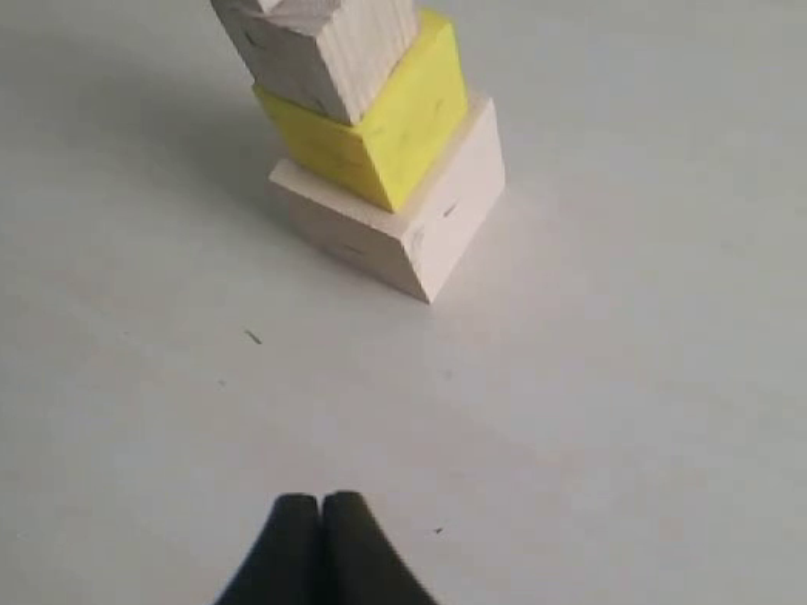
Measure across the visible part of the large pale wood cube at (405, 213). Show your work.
Real size ~ 11.0 cm
Edges: (314, 245), (504, 180)
Size in the image = sqrt((504 - 314)**2 + (245 - 180)**2) = 201 px
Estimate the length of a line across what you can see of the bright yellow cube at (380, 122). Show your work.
Real size ~ 8.3 cm
Edges: (296, 161), (465, 85)
Size in the image = sqrt((465 - 296)**2 + (161 - 85)**2) = 185 px
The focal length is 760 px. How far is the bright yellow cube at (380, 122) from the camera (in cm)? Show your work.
Depth = focal length * real size / size in the image = 760 * 8.3 / 185 = 34.1 cm
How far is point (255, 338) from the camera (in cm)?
44.8
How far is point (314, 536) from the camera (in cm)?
10.1
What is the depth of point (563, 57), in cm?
44.1
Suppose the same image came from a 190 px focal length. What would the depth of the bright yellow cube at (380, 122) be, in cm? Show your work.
Depth = focal length * real size / size in the image = 190 * 8.3 / 185 = 8.5 cm
